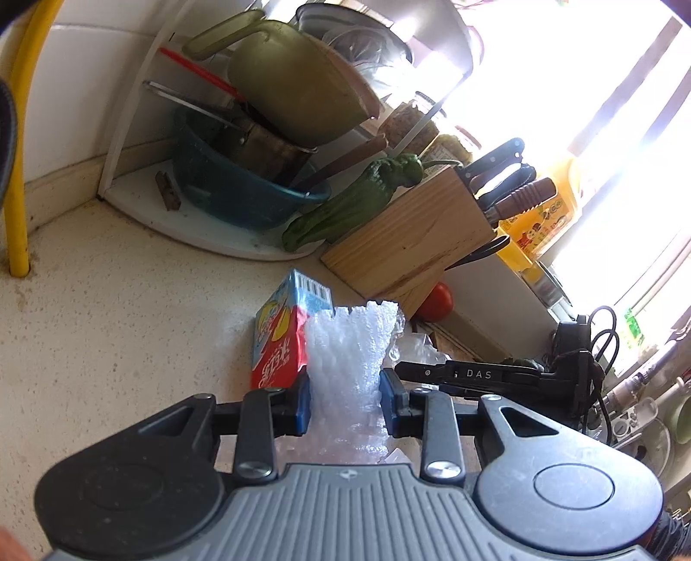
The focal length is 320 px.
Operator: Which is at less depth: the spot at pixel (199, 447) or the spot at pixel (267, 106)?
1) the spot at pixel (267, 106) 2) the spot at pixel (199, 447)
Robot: 2) the spot at pixel (199, 447)
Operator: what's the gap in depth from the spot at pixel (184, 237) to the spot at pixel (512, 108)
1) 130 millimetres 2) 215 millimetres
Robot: 2) 215 millimetres
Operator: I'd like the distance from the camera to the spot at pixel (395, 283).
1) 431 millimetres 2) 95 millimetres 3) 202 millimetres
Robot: 1) 431 millimetres
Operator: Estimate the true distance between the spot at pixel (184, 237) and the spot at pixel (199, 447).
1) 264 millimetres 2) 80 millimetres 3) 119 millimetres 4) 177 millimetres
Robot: 1) 264 millimetres
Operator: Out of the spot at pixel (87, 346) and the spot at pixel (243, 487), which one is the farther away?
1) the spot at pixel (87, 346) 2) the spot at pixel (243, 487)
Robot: 1) the spot at pixel (87, 346)
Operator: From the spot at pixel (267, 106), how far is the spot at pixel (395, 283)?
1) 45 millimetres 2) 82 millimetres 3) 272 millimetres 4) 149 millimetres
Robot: 3) 272 millimetres
